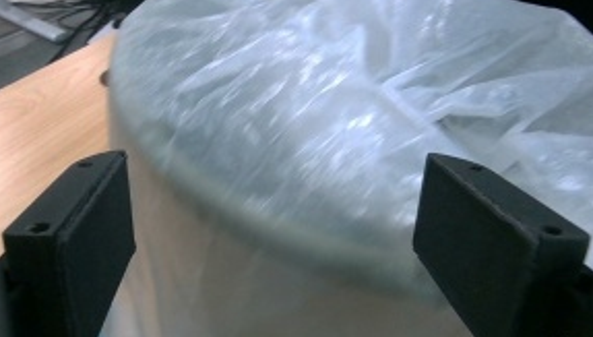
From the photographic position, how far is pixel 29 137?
15.99 inches

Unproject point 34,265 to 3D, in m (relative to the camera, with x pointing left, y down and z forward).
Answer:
(0.042, 0.015, 0.067)

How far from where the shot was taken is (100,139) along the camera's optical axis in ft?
1.377

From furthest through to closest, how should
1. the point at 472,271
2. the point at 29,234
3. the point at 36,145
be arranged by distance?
the point at 36,145 > the point at 472,271 > the point at 29,234

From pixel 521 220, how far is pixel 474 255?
0.012m

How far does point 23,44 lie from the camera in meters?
1.661

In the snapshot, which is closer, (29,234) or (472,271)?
(29,234)

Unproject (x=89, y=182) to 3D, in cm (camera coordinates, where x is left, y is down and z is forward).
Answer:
(4.1, 0.3, 8.4)

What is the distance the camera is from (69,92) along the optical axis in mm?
468

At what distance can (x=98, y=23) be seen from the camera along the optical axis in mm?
1823

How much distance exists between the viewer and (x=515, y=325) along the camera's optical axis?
0.078 meters

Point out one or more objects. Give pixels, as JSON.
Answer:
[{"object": "plastic-covered wall", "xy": [277, 290]}]

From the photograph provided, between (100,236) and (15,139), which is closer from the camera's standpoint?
(100,236)

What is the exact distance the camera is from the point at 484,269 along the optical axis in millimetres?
85

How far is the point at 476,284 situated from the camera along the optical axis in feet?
0.286

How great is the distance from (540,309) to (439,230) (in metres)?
0.026
